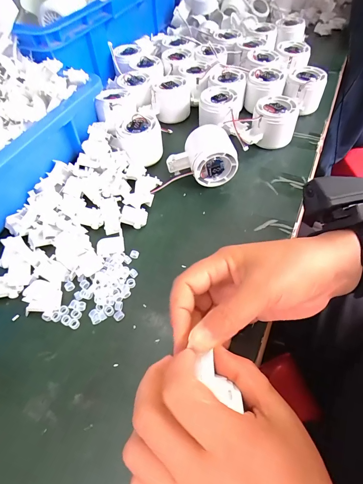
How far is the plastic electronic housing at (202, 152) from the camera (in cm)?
35.5
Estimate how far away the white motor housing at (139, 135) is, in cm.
37.7
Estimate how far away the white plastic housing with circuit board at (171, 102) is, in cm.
43.7
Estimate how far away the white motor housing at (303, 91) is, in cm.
44.3
